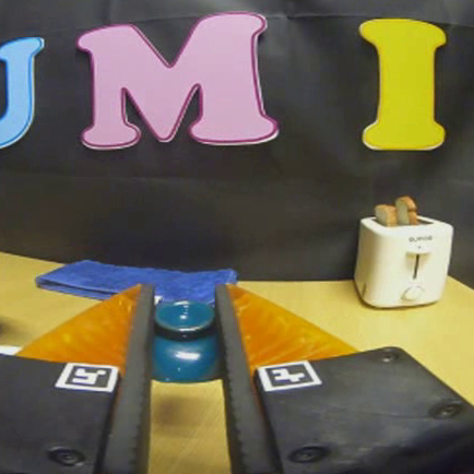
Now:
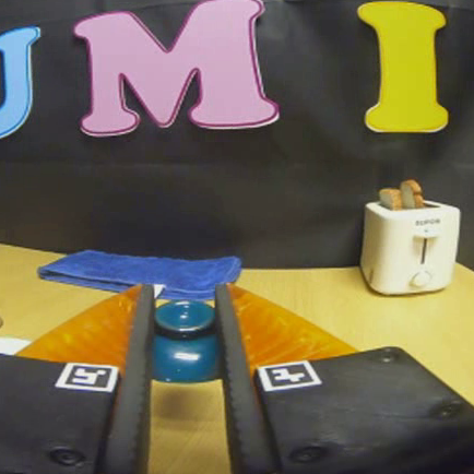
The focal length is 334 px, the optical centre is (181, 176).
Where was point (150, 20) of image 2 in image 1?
[153, 34]
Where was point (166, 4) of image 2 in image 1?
[170, 18]
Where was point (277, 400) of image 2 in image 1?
on the gripper
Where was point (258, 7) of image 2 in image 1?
[261, 23]
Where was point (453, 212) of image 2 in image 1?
[446, 229]
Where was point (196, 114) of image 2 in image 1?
[196, 129]
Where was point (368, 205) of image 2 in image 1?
[363, 221]
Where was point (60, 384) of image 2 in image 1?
on the gripper
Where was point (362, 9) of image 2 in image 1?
[363, 26]
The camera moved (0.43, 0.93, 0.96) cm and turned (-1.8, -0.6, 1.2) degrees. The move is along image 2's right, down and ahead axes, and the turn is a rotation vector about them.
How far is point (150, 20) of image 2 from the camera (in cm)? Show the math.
In image 1: (153, 34)
Lens distortion: too large to triangulate
Depth by eye ≈ 53.7 cm
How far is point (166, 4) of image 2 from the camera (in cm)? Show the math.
In image 1: (170, 18)
Lens distortion: too large to triangulate
Depth by eye ≈ 52.3 cm
